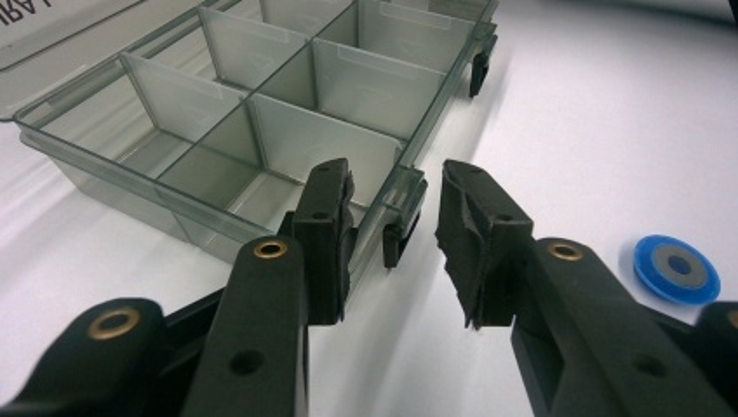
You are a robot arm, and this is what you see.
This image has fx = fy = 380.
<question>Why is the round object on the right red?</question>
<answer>It's blue with a grey centre, not red.</answer>
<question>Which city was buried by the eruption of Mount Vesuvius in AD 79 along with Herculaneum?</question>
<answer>Pompeii was buried by that eruption too.</answer>
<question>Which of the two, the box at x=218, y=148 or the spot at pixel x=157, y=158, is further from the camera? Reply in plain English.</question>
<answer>The farther one is the spot at pixel x=157, y=158.</answer>
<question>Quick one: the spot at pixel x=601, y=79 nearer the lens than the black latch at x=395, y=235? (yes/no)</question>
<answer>no</answer>
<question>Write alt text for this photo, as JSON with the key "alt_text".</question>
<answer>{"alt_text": "Black gripper fingers at the edge of a clear compartment box, with a blue disc nearby on a white surface"}</answer>
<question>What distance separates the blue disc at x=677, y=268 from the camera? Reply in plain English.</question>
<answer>Around 14.1 cm.</answer>
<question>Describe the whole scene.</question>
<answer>A clear plastic box divided into compartments sits on a white surface, with dark latches along its side. Two black gripper fingers reach in from the bottom, one on either side of the box's edge. A small blue disc with a grey centre lies to the right.</answer>
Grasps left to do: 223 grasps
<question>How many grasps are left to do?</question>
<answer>There are 223 grasps left to do.</answer>
